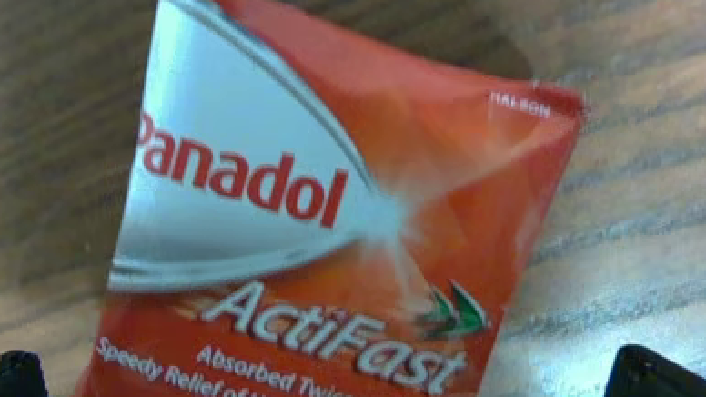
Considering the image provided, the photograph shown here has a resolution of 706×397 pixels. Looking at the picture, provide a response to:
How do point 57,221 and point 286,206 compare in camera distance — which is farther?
point 57,221

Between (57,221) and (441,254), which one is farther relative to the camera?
(57,221)

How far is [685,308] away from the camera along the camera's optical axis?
12.5cm

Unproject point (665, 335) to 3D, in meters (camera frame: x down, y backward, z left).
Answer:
(0.028, -0.126, -0.064)

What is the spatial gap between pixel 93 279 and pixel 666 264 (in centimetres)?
12.5

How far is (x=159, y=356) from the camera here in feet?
0.30

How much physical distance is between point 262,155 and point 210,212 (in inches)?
0.47

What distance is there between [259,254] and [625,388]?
0.06 metres

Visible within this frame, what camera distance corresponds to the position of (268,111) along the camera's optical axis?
0.09 metres

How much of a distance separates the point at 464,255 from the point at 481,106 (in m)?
0.02

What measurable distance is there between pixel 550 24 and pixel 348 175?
0.06m

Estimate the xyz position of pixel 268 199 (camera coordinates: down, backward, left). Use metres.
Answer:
(0.000, -0.089, 0.013)

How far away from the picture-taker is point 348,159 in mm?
88

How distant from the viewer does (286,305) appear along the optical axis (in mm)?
91

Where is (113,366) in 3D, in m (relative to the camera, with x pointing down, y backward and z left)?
(0.027, -0.094, 0.039)

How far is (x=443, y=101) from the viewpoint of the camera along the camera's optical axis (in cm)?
9.0

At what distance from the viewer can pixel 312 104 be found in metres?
0.09

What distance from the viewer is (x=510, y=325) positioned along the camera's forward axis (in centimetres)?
12.9

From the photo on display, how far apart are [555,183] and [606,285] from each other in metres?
0.05

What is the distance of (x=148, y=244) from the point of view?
0.09 meters

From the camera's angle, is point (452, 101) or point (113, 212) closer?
point (452, 101)
